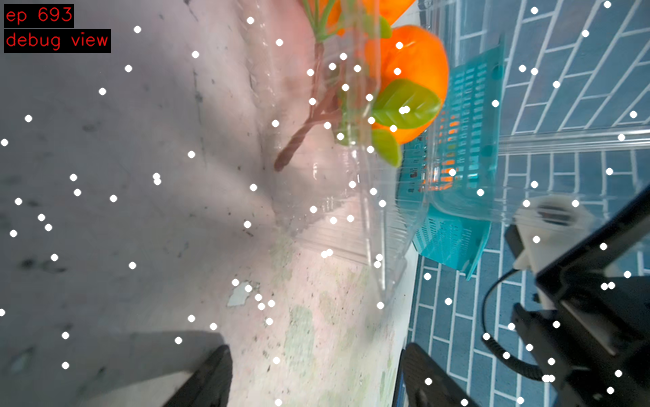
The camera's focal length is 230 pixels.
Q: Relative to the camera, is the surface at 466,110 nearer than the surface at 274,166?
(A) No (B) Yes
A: (A)
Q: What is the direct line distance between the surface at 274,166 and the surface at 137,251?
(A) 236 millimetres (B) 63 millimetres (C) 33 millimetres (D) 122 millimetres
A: (B)
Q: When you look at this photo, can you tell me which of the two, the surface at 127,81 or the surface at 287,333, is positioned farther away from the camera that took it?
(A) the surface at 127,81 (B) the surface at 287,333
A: (B)
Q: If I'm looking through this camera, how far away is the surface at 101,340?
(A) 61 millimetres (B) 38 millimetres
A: (A)
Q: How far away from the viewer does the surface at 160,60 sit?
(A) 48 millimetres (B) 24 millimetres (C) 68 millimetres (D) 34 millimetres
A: (C)
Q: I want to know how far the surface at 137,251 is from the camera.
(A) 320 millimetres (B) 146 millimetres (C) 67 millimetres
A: (C)
